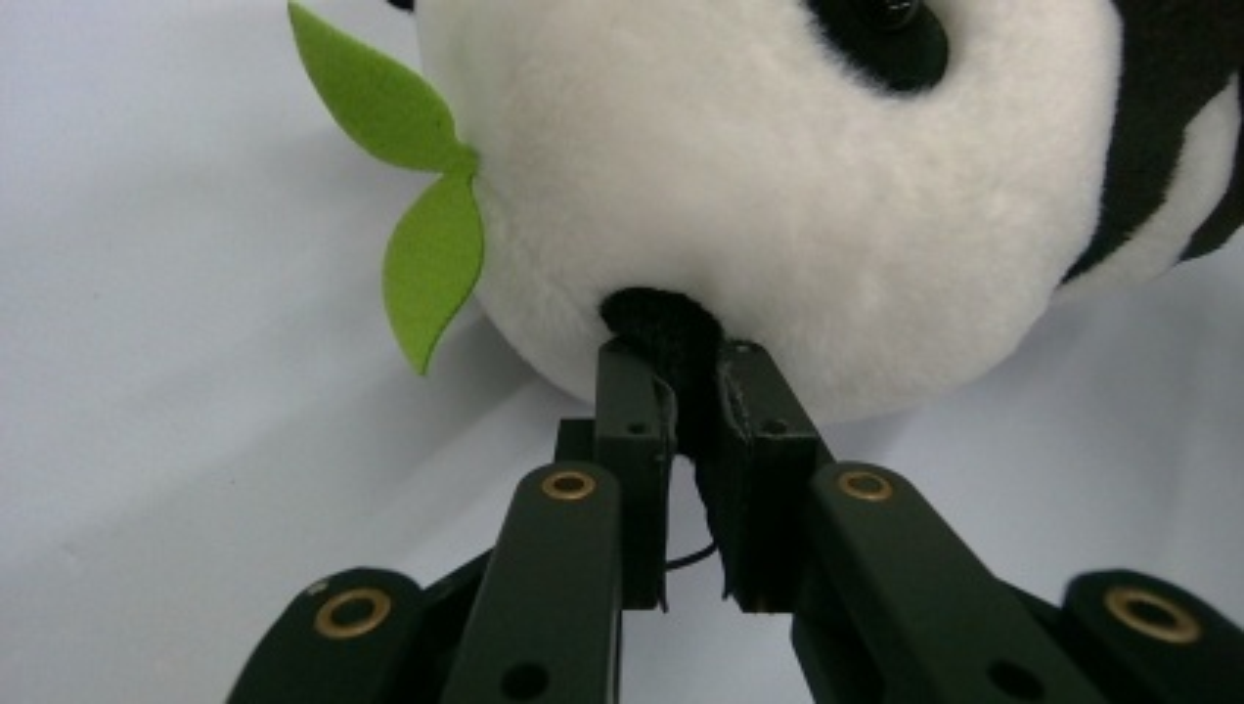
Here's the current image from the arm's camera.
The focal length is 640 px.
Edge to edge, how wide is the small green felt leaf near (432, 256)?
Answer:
I'd put it at 0.6 inches.
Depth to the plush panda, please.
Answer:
Roughly 4.3 inches.
